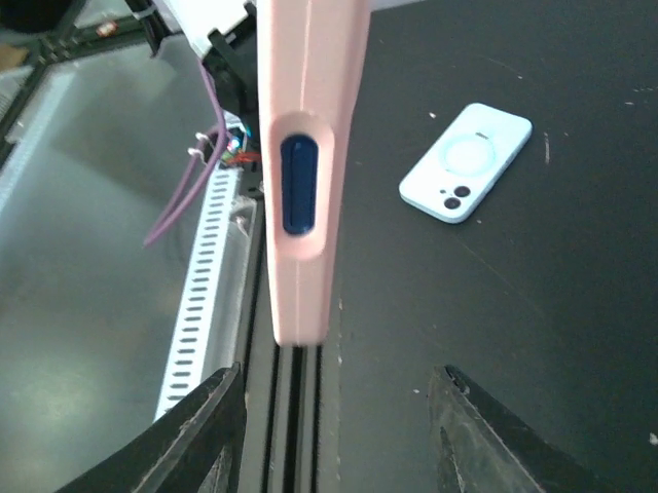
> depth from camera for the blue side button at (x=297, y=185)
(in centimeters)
About 6.0 centimeters
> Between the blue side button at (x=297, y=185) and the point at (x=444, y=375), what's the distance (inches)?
About 2.3 inches
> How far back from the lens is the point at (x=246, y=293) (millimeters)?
About 409 millimeters
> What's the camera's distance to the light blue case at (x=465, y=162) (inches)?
About 16.4 inches
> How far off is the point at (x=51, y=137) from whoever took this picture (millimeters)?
About 647 millimeters
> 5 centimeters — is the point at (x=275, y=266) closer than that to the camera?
No
